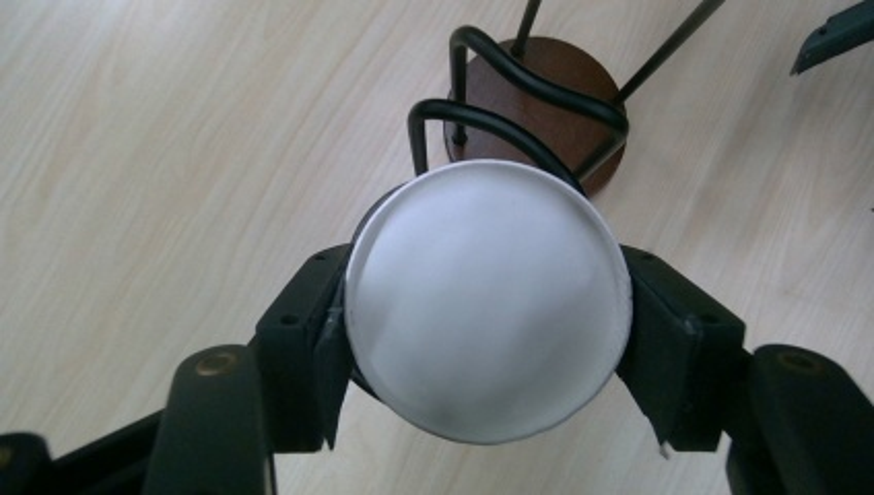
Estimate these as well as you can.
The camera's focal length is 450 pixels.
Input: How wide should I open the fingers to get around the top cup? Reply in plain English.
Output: The top cup measures 5.4 centimeters across.
